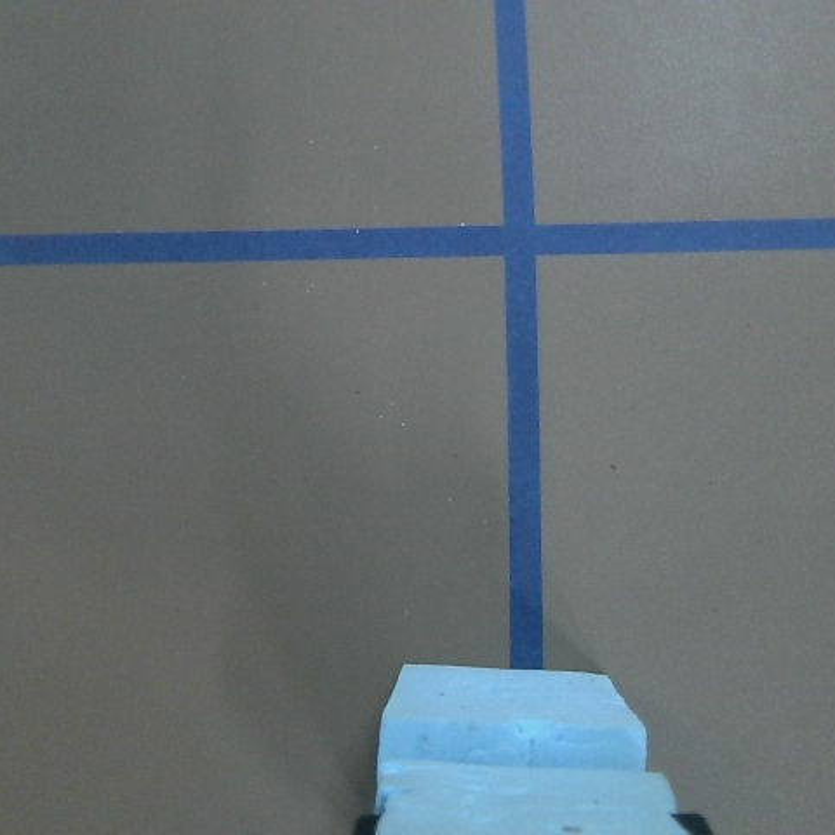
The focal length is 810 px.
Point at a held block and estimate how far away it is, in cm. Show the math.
Location: (524, 804)
Edges: (380, 797), (672, 797)
Apparent size = 672 - 380 = 292 px
Physical size: about 6.0 cm
Depth = focal length * physical size / apparent size = 810 * 6.0 / 292 = 16.6 cm
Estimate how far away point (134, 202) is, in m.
0.26
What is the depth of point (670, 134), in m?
0.26
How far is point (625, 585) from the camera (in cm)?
25.0
